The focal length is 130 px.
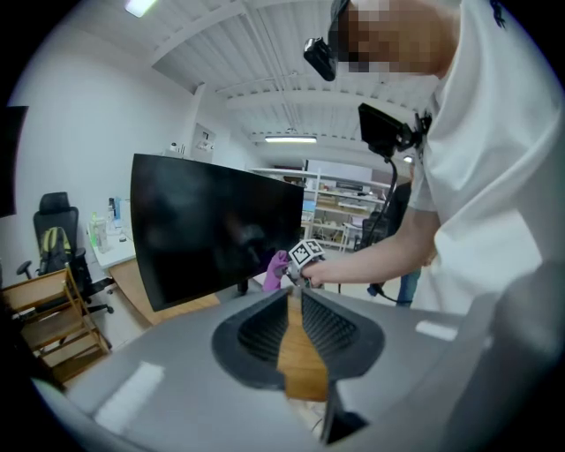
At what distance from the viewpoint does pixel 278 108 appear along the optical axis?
6.364 ft

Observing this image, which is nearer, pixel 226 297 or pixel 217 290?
pixel 217 290

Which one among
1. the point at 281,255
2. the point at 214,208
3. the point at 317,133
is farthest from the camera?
the point at 317,133

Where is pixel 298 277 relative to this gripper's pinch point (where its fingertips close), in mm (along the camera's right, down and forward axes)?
(32, 113, 291)

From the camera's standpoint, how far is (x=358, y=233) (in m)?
2.553

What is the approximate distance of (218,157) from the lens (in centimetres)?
201.4

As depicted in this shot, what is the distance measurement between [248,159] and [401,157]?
150.49 inches

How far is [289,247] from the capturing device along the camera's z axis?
563 mm

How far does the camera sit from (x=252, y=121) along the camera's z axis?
242.9 cm

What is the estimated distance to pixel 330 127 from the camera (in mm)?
2321

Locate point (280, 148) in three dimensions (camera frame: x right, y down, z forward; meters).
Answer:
(-0.157, -2.043, 3.307)

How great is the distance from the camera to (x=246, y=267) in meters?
0.409

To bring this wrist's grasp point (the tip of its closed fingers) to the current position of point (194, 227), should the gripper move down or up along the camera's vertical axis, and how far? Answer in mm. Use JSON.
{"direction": "up", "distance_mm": 47}

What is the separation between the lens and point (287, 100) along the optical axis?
152.5 centimetres

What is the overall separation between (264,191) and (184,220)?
24.8cm

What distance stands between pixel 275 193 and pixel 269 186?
1.44 inches

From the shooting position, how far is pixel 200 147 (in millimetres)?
1604

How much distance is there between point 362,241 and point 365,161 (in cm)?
214.0

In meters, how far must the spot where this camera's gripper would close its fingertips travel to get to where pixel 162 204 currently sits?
0.299

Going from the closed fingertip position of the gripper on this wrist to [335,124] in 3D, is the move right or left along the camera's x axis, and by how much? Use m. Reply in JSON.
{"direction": "right", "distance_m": 0.955}

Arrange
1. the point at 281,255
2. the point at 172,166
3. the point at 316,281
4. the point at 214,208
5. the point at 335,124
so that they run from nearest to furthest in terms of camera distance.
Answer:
the point at 172,166 < the point at 214,208 < the point at 316,281 < the point at 281,255 < the point at 335,124

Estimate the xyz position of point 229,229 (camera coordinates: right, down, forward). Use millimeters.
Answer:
(-154, 12, 350)

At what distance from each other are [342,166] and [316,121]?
1.988m

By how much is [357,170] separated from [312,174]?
196.8 cm

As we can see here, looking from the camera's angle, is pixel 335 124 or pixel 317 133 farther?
pixel 317 133

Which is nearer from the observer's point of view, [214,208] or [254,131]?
[214,208]

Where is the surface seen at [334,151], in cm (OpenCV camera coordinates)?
(119.8, -183.3, 299.3)
